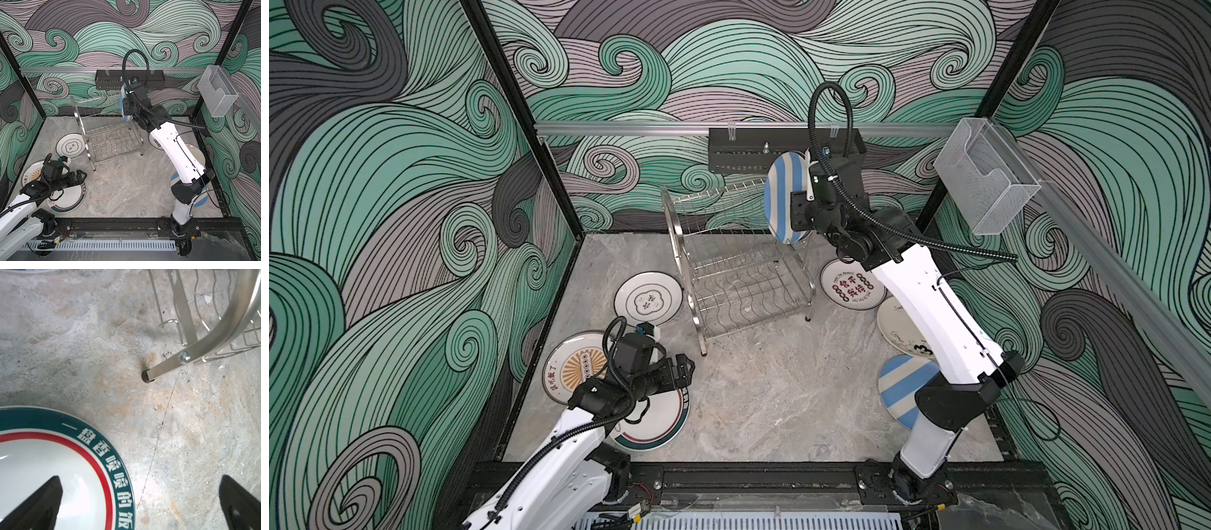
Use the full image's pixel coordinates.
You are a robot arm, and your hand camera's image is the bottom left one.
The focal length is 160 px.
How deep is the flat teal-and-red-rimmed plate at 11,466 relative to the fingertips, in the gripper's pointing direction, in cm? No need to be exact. ~4 cm
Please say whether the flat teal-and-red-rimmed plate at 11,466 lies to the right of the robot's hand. no
